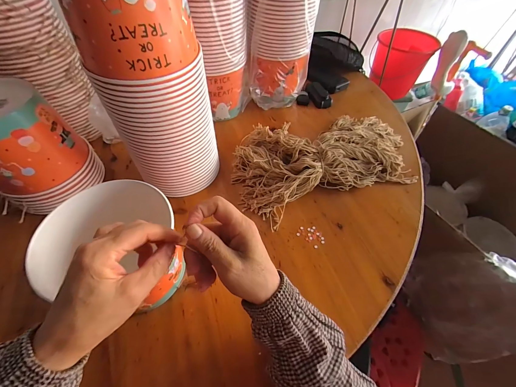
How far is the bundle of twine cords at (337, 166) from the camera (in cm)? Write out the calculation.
Endpoints: (240, 194), (402, 139)
True size ~ 37.7 cm
Size in pixels = sqrt((402 - 240)**2 + (194 - 139)**2) = 171 px
Focal length ~ 240 px
Depth = focal length * true size / size in pixels = 240 * 37.7 / 171 = 52.9 cm
